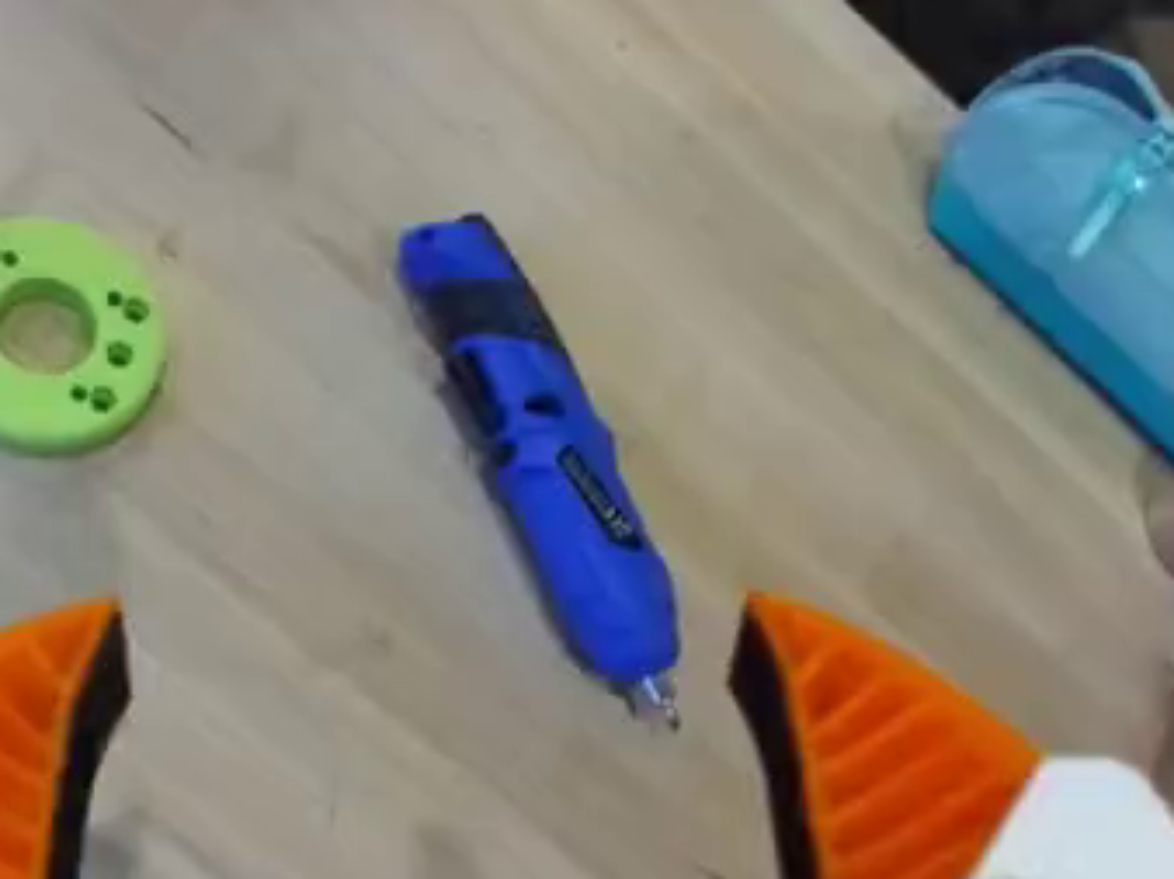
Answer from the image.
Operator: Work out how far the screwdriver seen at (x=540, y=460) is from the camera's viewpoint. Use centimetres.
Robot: 49.4 cm
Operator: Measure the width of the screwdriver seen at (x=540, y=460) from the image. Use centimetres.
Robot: 5.2 cm
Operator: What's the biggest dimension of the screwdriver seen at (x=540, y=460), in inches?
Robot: 8.6 in
